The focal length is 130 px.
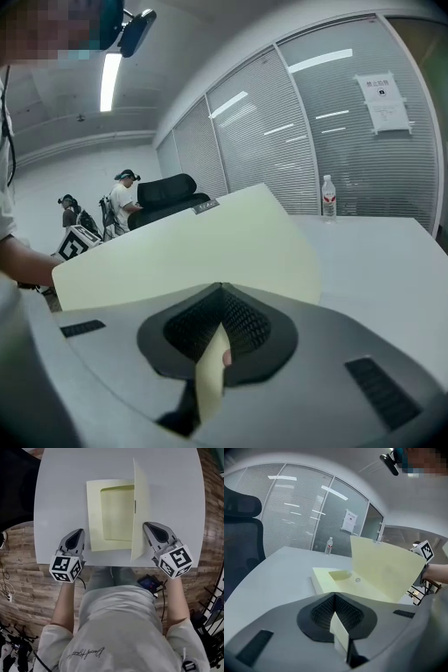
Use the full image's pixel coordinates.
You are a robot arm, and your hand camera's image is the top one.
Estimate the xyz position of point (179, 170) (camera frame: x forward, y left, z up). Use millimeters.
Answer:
(2316, 830, 1011)

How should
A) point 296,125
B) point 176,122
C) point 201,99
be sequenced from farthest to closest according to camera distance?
point 176,122 > point 201,99 > point 296,125

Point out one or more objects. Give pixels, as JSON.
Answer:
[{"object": "cover", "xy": [197, 255]}, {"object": "water bottle", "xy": [327, 197]}]

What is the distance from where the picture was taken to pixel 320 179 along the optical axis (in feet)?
3.043

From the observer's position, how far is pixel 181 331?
0.209 feet

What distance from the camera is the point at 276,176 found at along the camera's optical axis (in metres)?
1.198

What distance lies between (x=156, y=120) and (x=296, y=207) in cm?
334.0

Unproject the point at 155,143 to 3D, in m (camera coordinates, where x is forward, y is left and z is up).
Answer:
(2.691, 1.659, 1.953)

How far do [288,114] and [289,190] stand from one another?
27.17 inches

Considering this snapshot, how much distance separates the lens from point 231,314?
90 millimetres

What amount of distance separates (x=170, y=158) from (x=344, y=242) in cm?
293.5

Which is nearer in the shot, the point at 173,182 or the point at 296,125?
the point at 173,182

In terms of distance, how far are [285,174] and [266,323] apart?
1.303 meters

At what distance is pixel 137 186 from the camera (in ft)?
8.694

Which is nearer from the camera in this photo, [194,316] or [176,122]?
[194,316]

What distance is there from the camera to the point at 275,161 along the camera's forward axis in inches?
45.13

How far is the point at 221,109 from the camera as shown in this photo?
4.266ft

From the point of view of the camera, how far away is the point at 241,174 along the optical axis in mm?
1474
